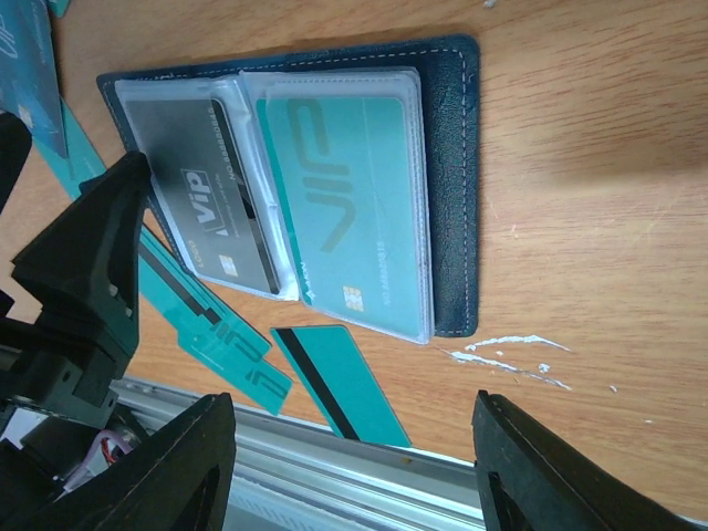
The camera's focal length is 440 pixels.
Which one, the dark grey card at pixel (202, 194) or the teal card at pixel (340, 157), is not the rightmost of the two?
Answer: the dark grey card
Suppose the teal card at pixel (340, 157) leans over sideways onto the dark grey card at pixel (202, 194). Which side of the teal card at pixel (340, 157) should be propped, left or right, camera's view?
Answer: left
